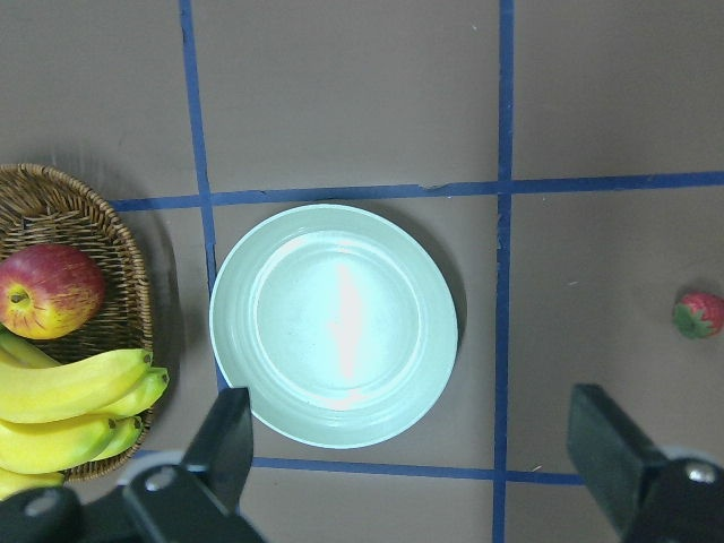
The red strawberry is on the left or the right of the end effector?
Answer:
right
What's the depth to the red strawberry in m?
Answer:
roughly 0.363 metres
